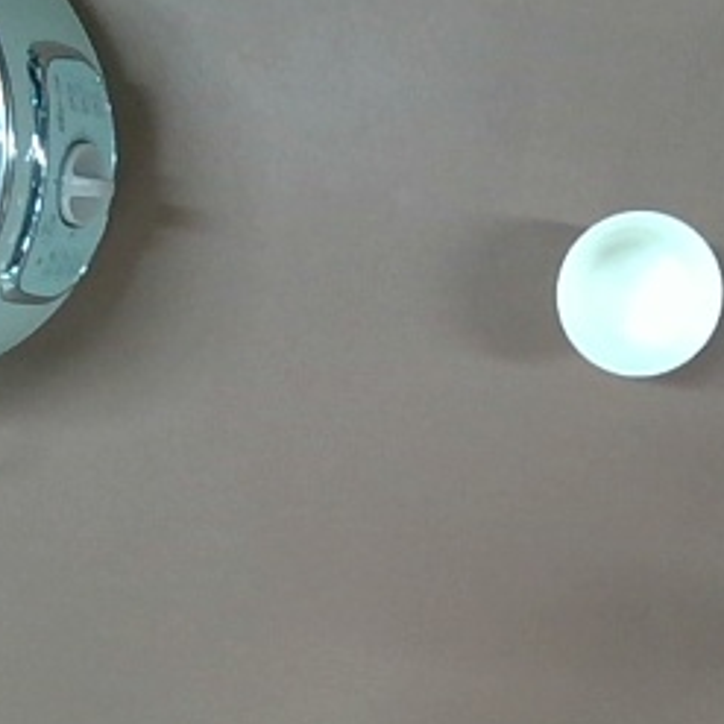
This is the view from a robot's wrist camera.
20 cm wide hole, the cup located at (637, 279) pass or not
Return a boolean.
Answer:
true
